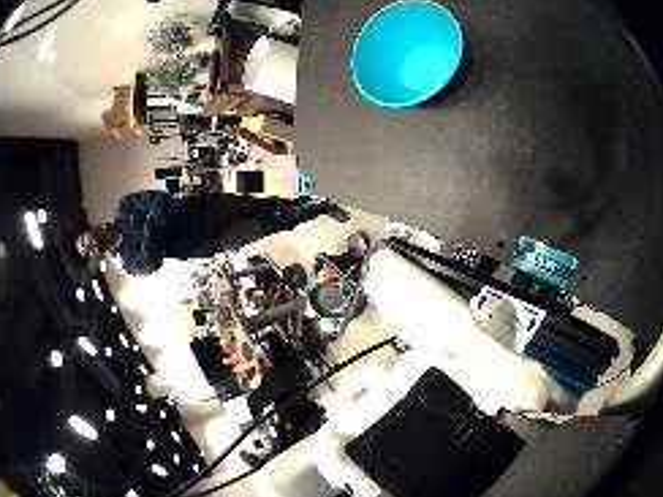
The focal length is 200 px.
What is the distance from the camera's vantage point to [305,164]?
0.533 metres

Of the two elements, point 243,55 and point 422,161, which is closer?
point 422,161

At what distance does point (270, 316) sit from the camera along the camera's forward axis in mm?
2091

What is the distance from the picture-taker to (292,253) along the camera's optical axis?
2.608 meters

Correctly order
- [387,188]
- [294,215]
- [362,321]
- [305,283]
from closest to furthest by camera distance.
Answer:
[387,188], [294,215], [362,321], [305,283]

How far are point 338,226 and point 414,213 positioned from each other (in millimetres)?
1562

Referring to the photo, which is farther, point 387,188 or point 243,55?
point 243,55

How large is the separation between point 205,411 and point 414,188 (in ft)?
24.611

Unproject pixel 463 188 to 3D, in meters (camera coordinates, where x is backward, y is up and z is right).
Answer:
(-0.276, 0.084, 0.196)

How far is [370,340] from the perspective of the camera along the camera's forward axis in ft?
6.716

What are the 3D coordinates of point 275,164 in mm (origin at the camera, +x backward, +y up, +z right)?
(-2355, 1012, -660)

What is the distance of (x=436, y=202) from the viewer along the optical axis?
0.313 meters

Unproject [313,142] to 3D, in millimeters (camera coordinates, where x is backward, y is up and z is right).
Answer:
(-489, 266, -41)

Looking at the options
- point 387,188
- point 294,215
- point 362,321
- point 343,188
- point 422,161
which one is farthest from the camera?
point 362,321

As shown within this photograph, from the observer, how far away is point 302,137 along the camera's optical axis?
0.516 meters

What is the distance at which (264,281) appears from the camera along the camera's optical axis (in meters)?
3.014

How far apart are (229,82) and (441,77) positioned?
3.793 feet

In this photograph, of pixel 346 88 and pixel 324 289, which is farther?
pixel 324 289

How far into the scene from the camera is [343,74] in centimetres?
36.8

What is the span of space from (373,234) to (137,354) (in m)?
6.927

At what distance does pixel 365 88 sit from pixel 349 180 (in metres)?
0.197

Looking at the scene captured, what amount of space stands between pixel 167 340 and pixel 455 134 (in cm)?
718.8

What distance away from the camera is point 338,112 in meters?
0.409
